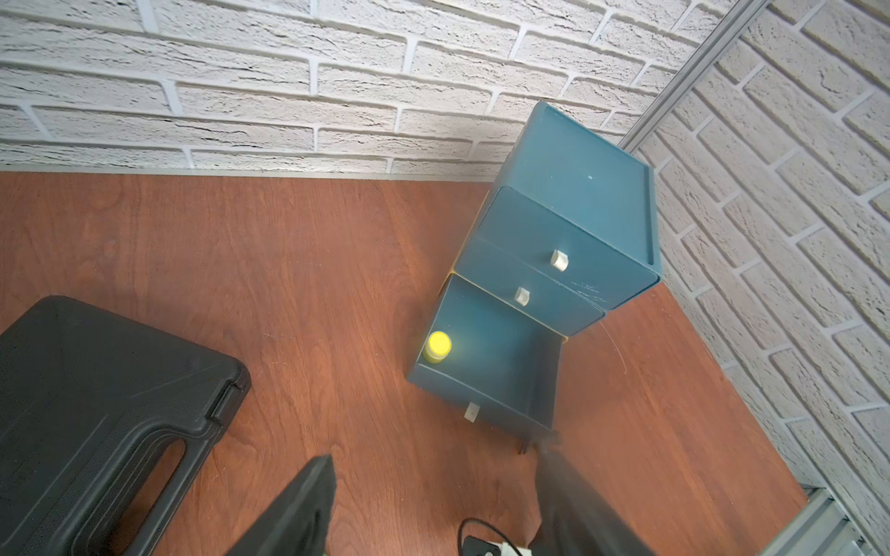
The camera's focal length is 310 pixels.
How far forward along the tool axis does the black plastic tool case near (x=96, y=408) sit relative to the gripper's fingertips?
12.7 cm.

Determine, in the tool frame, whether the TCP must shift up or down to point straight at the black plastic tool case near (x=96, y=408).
Down.

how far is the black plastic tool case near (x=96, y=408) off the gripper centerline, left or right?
Left: 28.6 cm.

